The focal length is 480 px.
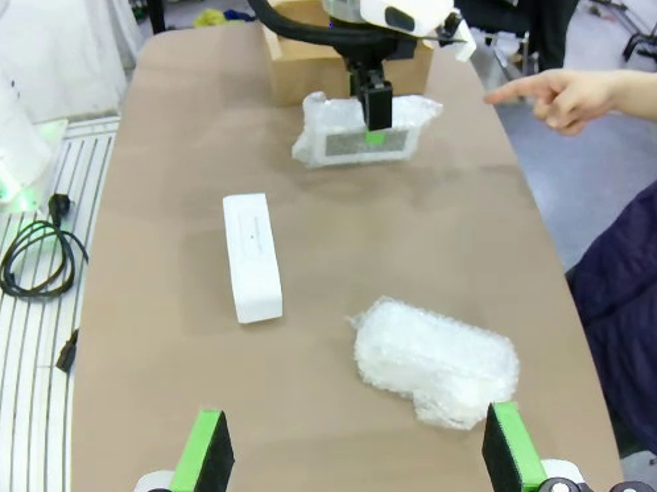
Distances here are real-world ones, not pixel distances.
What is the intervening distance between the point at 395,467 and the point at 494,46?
259.9 cm

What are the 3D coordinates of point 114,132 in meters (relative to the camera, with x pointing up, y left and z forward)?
(0.228, 0.420, 0.867)

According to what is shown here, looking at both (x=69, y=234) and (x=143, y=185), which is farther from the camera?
(x=69, y=234)

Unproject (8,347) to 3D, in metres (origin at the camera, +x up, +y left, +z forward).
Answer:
(-0.145, 0.495, 0.615)

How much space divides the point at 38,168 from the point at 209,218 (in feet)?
1.48

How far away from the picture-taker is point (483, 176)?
653 millimetres

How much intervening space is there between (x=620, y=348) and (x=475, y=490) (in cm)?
31.4

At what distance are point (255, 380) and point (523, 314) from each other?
0.32 metres

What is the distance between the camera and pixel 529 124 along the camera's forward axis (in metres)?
2.11

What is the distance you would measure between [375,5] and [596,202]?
1828 millimetres

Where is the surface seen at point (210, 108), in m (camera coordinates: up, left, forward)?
(0.212, 0.182, 0.709)

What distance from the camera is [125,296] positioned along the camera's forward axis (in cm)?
52.8

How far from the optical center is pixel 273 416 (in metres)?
0.46

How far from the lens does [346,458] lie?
1.433 ft

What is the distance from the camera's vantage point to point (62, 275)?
68.7cm

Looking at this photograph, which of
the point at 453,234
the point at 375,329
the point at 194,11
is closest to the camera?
the point at 375,329

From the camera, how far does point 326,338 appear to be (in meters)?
0.51

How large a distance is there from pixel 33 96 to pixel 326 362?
1.96 meters

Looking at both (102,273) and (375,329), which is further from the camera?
(102,273)

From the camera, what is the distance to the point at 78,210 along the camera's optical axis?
760 mm

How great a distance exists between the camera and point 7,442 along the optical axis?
535 mm

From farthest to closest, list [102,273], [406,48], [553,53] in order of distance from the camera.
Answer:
1. [553,53]
2. [102,273]
3. [406,48]

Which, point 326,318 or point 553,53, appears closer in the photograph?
point 326,318
